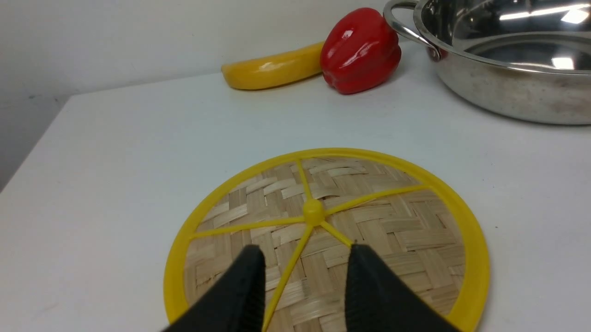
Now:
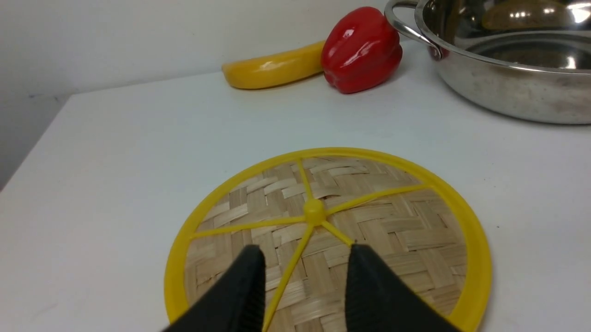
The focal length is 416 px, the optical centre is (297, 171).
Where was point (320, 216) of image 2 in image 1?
[319, 216]
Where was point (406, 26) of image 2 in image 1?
[405, 27]
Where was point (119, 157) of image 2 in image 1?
[119, 158]
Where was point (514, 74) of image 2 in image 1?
[512, 74]
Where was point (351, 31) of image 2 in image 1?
[350, 32]
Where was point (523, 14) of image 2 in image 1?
[521, 15]
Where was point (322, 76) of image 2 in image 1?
[321, 77]
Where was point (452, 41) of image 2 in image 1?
[451, 42]
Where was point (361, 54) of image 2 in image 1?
[360, 55]
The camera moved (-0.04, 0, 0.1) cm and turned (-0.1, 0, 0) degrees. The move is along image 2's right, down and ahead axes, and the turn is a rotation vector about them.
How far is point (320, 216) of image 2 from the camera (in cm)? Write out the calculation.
Match in image 1: (319, 216)
Lens distortion: small
Without the rotation = (319, 216) rotated by (0.1, 0, 0) degrees = (319, 215)
Disparity in x = 319 − 320 = -1 px, too small to triangulate
Depth ≈ 29.1 cm
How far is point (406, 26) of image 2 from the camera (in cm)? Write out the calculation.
Match in image 1: (405, 27)
Lens distortion: small
Without the rotation = (405, 27) rotated by (0.1, 0, 0) degrees = (405, 26)
Disparity in x = 405 − 406 = -1 px, too small to triangulate
Depth ≈ 42.2 cm
